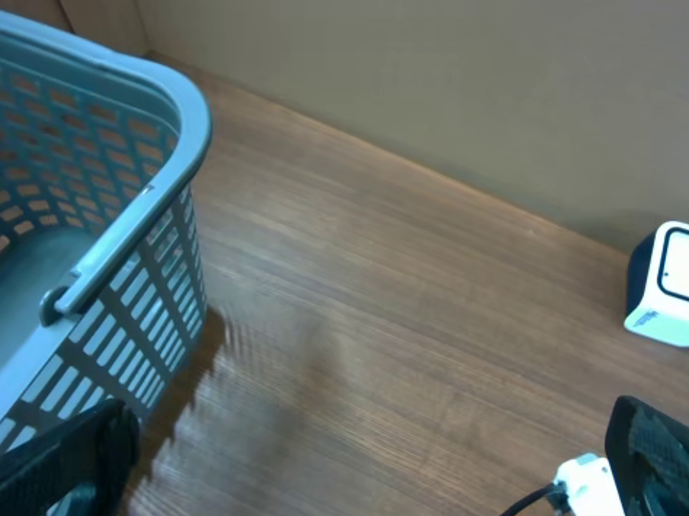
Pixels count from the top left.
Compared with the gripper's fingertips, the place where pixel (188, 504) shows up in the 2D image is lower.
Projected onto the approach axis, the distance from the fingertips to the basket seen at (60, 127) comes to 32 centimeters.
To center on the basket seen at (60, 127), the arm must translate left.
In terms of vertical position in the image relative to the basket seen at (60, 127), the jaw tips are further down.
